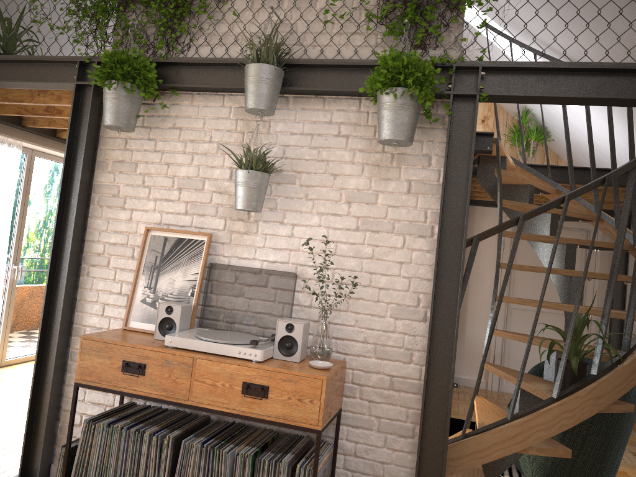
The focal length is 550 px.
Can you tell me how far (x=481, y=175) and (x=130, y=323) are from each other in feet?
9.61

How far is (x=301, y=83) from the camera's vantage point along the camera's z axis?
118 inches

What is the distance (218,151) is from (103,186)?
77 cm

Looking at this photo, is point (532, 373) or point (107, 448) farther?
point (532, 373)

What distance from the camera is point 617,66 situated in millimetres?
2554

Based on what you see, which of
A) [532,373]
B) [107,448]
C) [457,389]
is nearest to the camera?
[107,448]

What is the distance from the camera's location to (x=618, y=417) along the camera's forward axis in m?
3.74

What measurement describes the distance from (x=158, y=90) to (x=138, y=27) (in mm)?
392

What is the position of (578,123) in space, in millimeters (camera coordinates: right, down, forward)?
(2695, -943, 5691)

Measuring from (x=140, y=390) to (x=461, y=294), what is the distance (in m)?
1.59

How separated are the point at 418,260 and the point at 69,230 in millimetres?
2060

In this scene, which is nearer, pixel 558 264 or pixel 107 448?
pixel 107 448

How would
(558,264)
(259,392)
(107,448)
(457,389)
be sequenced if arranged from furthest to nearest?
1. (457,389)
2. (558,264)
3. (107,448)
4. (259,392)

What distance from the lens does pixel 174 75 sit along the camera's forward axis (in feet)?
10.5

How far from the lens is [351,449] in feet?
9.14

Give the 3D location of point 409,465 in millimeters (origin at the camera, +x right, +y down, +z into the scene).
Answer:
(451, 1233, 2709)

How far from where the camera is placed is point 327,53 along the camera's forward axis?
9.87 ft

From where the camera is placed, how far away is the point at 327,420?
247 centimetres

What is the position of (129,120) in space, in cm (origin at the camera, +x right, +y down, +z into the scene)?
(-105, -53, 307)

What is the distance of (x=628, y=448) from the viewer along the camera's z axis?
5157 mm

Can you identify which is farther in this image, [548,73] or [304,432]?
[304,432]

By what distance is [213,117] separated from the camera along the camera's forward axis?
317cm

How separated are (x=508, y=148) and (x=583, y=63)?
4779mm
